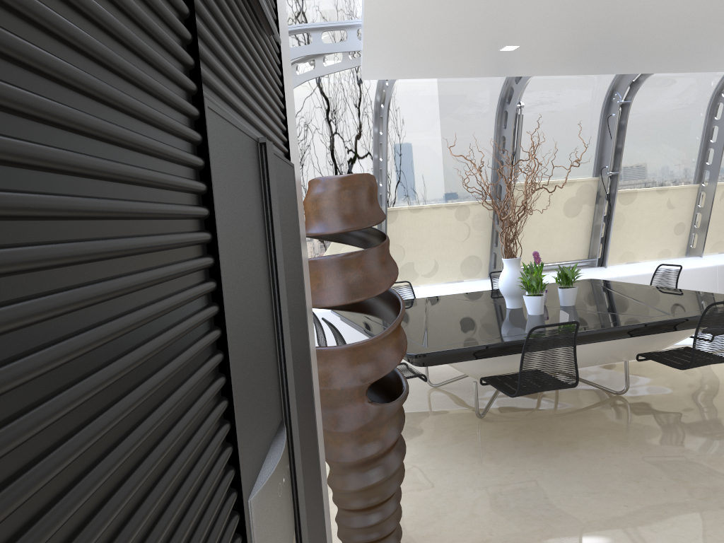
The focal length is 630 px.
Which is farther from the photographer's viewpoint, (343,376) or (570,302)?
(570,302)

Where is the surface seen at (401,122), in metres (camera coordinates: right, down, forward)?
(0.46, -1.72, 7.25)

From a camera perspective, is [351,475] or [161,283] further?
[351,475]

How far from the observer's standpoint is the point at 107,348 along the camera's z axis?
0.47 metres

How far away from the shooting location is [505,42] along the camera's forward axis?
486 centimetres

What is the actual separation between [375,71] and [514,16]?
5.15 feet

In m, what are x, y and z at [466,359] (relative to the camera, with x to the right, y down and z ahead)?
(0.68, 0.57, 4.08)

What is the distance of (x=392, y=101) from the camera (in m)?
7.08

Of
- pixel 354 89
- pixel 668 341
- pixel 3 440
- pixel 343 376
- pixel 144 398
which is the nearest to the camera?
pixel 3 440

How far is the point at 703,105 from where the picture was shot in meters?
8.25

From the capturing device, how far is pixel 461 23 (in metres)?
4.29

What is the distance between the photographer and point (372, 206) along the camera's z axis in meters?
2.76

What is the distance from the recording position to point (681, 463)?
3807mm

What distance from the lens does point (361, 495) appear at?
9.17ft

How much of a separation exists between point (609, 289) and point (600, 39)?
7.68 ft

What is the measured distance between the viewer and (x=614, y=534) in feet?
10.0

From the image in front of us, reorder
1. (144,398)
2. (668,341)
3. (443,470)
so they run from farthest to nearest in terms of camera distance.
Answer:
(668,341) > (443,470) > (144,398)

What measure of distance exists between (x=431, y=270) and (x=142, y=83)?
745 centimetres

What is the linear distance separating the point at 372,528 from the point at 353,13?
386 cm

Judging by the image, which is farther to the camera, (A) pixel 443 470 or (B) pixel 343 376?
(A) pixel 443 470

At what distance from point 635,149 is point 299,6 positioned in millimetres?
5386

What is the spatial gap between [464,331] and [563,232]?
14.2 feet

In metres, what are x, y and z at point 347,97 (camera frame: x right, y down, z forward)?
(-0.16, -1.92, 6.90)
